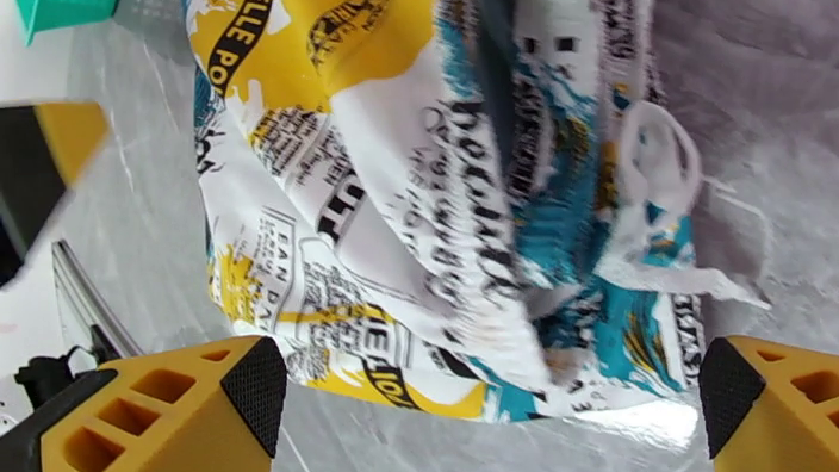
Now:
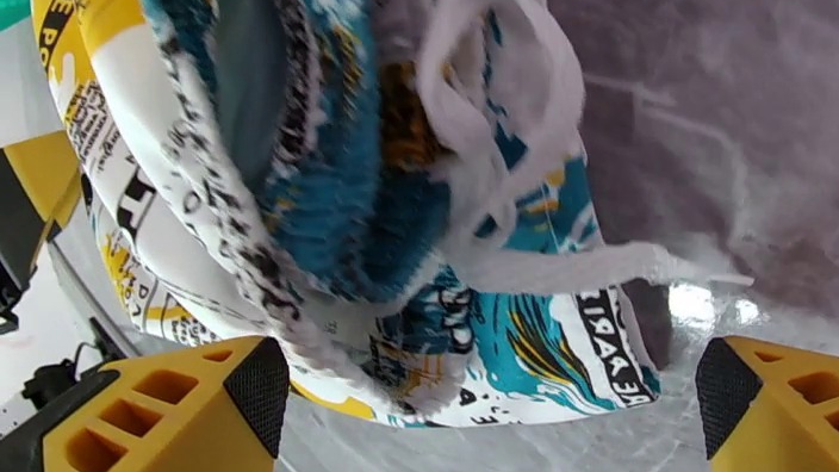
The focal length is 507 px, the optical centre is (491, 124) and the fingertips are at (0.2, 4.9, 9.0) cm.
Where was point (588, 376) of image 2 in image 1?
[667, 363]
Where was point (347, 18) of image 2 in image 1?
[584, 114]
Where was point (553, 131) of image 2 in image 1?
[679, 195]
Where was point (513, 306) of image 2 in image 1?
[630, 308]
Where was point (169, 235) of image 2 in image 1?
[372, 242]
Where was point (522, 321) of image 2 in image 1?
[633, 320]
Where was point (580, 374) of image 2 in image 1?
[662, 362]
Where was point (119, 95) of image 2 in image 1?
[362, 128]
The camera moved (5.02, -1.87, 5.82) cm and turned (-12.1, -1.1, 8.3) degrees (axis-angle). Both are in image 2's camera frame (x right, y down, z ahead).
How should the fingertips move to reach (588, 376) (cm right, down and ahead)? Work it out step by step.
In image 1: (667, 363)
Lens distortion: too large to triangulate
Estimated depth ≈ 10.3 cm
Right of the camera ≈ 2.2 cm
Down from the camera ≈ 5.8 cm
From the fingertips = (right, down, depth) - fingertips = (2.2, 5.8, 10.3) - (0.2, 4.9, 9.0) = (2.0, 0.9, 1.3) cm
Between the fingers? maybe
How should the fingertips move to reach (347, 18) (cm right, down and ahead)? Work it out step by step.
In image 1: (584, 114)
Lens distortion: small
Without the rotation = (584, 114) rotated by (12.1, 1.1, -8.3) degrees = (587, -10)
Disparity in x = 587 - 347 = 240 px
Pixels from centre = 587 - 491 = 96 px
Depth = (focal length * move right - pixels from centre * move ahead) / disparity = (507 * 5.02 - 96 * 5.82) / 240 = (2545.14 - 558.72) / 240 = 1986.42 / 240 = 8.3 cm
Right of the camera ≈ -2.5 cm
Down from the camera ≈ -1.8 cm
From the fingertips = (right, down, depth) - fingertips = (-2.5, -1.8, 8.3) - (0.2, 4.9, 9.0) = (-2.7, -6.7, -0.7) cm
Between the fingers? no
